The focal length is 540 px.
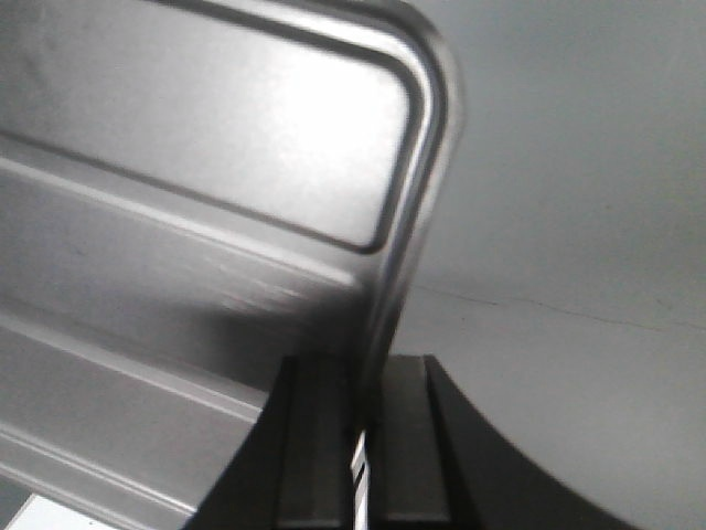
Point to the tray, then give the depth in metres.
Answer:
[200,166], 0.112 metres

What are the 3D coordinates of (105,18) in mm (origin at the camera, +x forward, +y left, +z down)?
(109, 49, -46)

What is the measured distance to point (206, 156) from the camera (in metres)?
0.111

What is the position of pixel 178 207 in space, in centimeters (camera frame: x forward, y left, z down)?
(11.6, 3.7, -0.9)

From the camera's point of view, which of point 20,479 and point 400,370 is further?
point 20,479

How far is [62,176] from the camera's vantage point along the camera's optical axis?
0.120m

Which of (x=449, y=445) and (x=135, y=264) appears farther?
(x=135, y=264)

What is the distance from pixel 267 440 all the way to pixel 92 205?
0.069 meters

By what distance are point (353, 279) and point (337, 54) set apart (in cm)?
4.3

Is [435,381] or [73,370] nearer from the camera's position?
[435,381]

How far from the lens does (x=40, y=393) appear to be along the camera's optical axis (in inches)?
5.57

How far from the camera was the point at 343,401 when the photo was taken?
9.6cm

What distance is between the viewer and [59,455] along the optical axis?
145mm

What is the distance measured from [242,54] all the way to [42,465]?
0.120 metres

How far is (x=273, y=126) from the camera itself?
0.108 meters

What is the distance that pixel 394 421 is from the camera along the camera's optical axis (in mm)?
92

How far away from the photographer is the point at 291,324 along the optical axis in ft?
0.381

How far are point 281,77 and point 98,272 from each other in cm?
6.2
